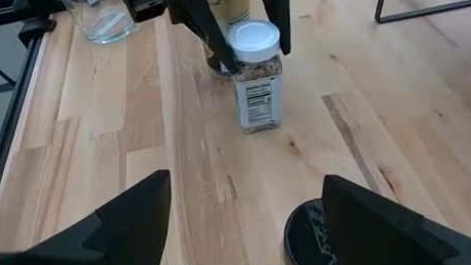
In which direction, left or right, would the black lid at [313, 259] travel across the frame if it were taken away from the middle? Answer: Right
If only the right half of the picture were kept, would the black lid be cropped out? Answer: No
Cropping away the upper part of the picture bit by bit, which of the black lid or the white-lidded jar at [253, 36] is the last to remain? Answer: The black lid
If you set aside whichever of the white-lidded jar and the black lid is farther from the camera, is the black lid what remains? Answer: Yes
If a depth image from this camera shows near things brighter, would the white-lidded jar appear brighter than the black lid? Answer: No
